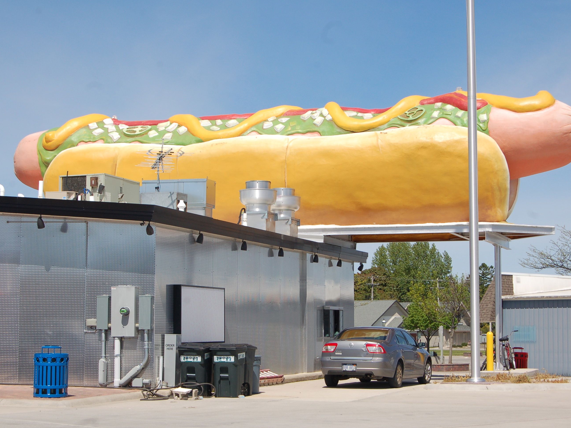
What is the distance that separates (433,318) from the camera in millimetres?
53734

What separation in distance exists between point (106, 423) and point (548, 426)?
21.0ft

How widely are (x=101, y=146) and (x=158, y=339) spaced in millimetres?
14802

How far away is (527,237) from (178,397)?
14.7 m

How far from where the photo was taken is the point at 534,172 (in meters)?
25.3

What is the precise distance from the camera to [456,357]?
193 feet

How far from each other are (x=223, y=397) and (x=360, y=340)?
3.82 m

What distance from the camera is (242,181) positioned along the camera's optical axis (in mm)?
26418

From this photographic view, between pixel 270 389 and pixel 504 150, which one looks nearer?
pixel 270 389

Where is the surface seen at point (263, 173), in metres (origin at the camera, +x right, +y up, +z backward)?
(-0.80, 1.45, -26.21)

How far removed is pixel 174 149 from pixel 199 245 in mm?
10994

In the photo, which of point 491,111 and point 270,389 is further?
point 491,111

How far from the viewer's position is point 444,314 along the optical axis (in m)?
53.6

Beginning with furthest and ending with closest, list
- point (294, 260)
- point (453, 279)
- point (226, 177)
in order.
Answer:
point (453, 279)
point (226, 177)
point (294, 260)

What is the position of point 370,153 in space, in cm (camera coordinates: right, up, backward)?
(293, 209, -2504)

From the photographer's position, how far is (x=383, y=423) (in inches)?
426

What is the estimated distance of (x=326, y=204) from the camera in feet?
83.9

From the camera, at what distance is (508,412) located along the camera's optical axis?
1228 centimetres

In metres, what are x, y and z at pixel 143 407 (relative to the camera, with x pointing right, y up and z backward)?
(-2.54, -3.45, -12.92)

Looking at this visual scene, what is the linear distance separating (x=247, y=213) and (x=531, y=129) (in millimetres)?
10073

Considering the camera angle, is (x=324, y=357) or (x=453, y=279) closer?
(x=324, y=357)

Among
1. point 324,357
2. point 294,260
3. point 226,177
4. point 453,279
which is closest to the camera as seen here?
point 324,357

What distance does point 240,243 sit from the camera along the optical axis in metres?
19.0
